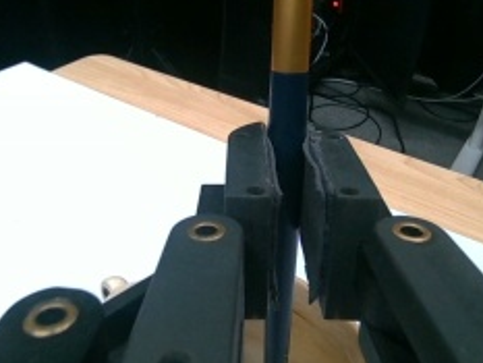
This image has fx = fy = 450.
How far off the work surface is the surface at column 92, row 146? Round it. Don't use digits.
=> Zero centimetres.
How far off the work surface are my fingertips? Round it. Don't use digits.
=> Fourteen centimetres.
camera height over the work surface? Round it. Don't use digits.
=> Twenty-one centimetres.
